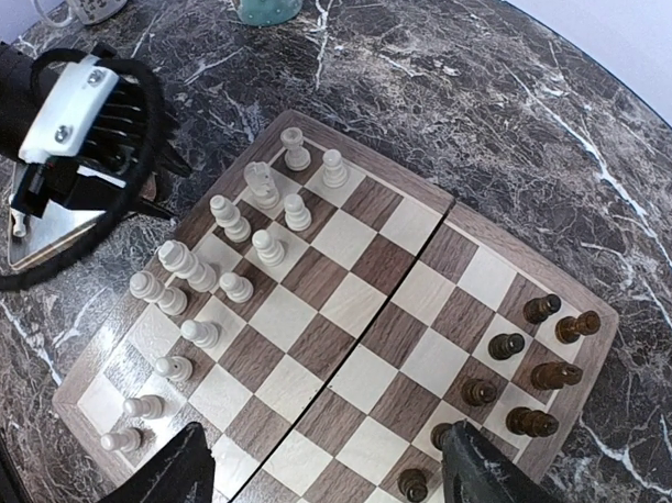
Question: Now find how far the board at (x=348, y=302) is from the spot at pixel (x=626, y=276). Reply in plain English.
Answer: It's about 224 millimetres.

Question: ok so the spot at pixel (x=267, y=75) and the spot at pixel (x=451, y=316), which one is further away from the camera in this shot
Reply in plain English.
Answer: The spot at pixel (x=267, y=75), I'd say.

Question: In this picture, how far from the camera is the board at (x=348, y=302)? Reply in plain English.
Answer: The board at (x=348, y=302) sits about 219 millimetres away.

